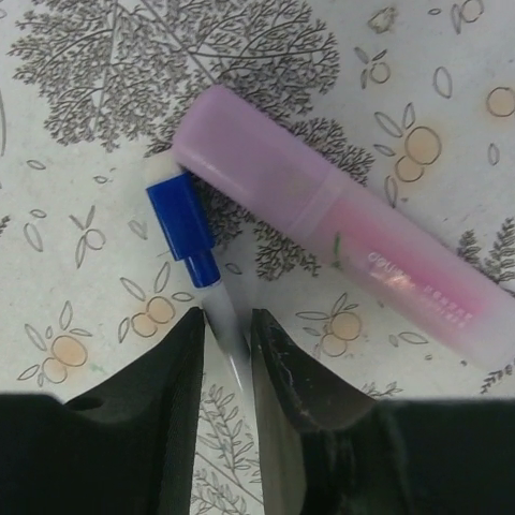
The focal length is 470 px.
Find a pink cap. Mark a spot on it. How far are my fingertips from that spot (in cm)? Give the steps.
Where the fingertips would meet: at (227, 320), depth ≈ 14.9 cm
Pink cap: at (243, 152), depth ≈ 12.3 cm
Forward = object depth − fingertip depth = 12.3 − 14.9 = -2.6 cm
Right of the fingertips ≈ 0.4 cm
Down from the fingertips ≈ -4.7 cm
Distance = √(forward² + right² + down²) = √((-2.6)² + 0.4² + (-4.7)²) = 5.4 cm
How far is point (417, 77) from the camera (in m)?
0.13
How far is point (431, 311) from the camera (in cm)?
13.3
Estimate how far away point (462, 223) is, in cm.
14.0
